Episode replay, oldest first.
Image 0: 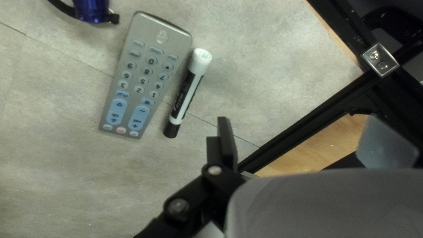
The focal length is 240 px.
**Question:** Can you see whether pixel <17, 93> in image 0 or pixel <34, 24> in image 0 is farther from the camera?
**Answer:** pixel <17, 93> in image 0

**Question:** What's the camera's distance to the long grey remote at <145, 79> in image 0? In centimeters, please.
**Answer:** 21.7

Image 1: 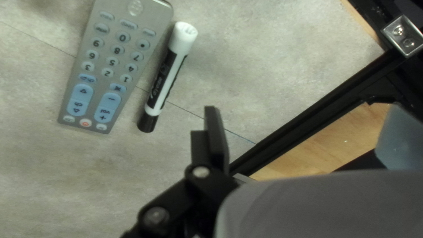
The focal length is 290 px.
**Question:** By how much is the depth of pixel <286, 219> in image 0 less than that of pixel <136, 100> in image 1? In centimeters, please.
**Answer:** 21.1

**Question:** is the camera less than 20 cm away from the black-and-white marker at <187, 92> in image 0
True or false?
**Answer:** False

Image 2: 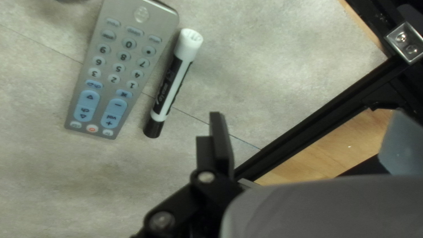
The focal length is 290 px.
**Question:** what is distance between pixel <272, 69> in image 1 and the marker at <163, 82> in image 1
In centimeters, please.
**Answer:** 10.1

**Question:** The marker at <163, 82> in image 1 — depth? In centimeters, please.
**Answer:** 24.5

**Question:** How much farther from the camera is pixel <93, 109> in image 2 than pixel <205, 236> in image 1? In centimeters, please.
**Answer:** 13.8

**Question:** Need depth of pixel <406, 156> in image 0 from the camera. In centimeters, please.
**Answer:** 11.7

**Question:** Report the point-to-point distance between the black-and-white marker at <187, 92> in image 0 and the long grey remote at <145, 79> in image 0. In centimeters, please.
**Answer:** 4.5

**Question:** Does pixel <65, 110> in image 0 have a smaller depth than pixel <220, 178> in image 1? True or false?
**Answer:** False

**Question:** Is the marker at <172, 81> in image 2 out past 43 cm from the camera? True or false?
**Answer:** False

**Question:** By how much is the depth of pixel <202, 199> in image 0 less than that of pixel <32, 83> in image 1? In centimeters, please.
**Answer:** 15.0

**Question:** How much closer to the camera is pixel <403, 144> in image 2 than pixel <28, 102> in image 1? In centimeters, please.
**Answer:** 12.1

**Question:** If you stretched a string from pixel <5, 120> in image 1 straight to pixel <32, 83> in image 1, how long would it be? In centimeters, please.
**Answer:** 6.3

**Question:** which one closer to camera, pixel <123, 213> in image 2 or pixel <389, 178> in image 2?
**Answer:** pixel <389, 178> in image 2

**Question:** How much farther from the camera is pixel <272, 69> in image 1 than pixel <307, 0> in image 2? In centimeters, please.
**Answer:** 5.0

